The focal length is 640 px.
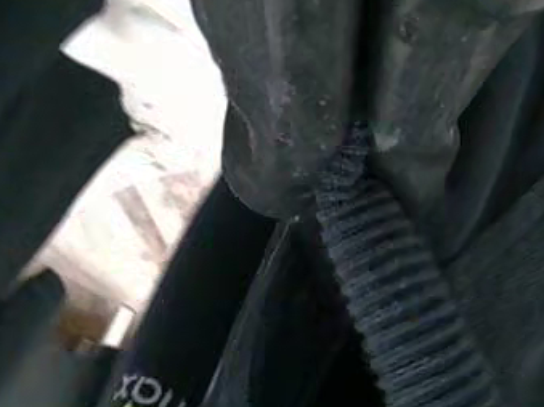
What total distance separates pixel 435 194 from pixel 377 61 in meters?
0.026

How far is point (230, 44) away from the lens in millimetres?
63

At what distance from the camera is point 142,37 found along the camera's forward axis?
0.973 meters

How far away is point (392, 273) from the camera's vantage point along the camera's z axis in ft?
0.232

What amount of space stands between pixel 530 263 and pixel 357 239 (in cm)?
3.7

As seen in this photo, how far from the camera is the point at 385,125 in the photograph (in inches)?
2.70

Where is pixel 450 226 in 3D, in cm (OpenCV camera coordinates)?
(2.5, 0.3, 8.9)

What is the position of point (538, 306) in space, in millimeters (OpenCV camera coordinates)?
(40, 16, 93)

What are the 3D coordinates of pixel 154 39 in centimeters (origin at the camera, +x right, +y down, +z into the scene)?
(-17.3, -24.3, 97.0)

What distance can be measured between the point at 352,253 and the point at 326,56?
0.023m

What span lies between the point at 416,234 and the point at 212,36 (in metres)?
0.032

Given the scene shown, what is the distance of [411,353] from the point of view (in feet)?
0.224

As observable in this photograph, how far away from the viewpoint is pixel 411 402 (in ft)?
0.221

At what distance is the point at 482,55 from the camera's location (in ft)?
0.196

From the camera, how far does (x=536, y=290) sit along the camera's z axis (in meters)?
0.094

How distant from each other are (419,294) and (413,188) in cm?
1.4

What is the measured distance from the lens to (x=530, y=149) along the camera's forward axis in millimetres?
101

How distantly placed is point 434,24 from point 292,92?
0.049 ft
